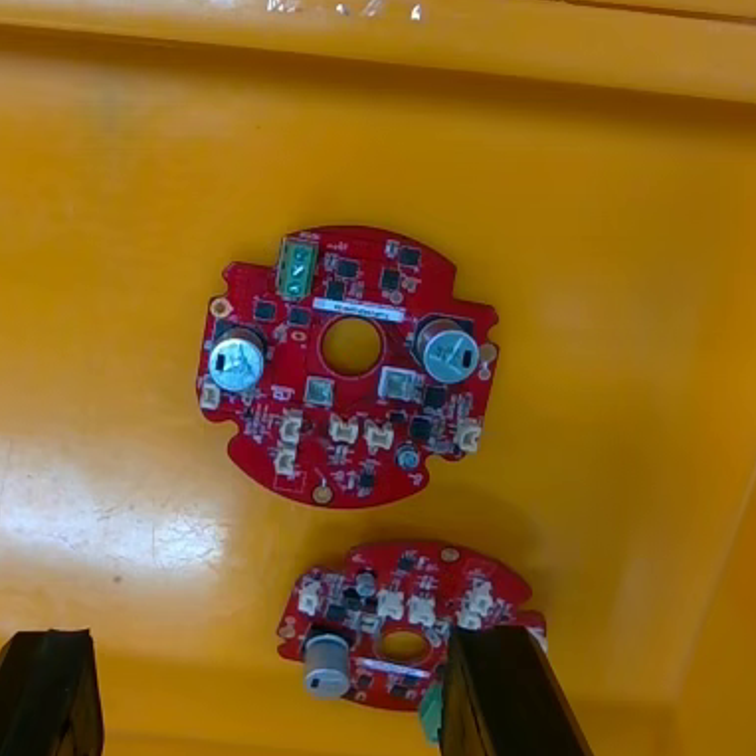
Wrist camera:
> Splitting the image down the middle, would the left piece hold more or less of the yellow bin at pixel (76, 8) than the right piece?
More.
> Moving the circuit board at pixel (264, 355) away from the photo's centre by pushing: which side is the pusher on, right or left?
Right.
